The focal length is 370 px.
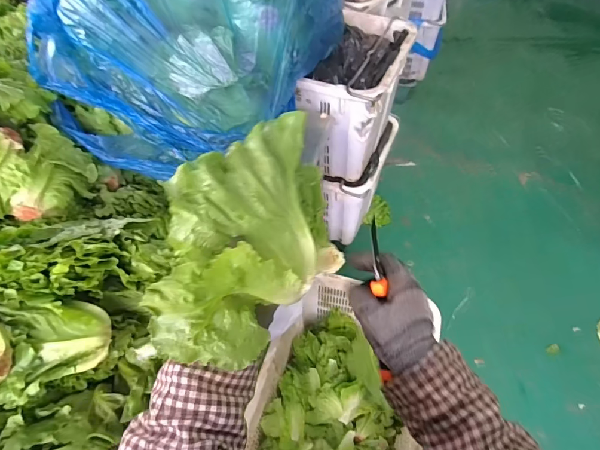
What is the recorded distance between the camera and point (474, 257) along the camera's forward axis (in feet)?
5.38

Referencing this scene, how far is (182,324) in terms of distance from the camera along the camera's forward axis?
1.069 feet

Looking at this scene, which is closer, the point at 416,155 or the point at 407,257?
the point at 407,257

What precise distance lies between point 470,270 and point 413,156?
71.8 centimetres

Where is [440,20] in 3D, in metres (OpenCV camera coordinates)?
(0.784, -1.137, 2.084)

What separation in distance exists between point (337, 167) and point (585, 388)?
1.25 meters

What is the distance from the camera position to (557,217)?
1772 mm

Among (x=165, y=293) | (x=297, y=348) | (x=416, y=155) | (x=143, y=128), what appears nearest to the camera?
(x=165, y=293)

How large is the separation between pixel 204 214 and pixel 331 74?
86.0 centimetres

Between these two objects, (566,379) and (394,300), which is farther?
(566,379)

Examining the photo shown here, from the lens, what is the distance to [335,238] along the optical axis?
148.4 cm

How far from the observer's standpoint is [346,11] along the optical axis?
1.29m

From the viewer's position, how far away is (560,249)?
165.3 centimetres

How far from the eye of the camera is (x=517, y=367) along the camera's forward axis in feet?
4.62

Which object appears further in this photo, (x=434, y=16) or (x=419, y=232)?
(x=434, y=16)

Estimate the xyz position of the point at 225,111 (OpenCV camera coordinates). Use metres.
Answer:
(-0.143, -0.218, 0.742)

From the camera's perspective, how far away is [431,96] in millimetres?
2561

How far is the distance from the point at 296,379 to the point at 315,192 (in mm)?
922

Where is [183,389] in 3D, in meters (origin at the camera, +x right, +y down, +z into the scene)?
(-0.100, 0.142, 0.322)

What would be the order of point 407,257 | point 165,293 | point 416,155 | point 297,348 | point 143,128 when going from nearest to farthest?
point 165,293
point 143,128
point 297,348
point 407,257
point 416,155

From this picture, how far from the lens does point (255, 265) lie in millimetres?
328

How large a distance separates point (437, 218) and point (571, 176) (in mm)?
948

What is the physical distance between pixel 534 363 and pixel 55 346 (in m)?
1.59
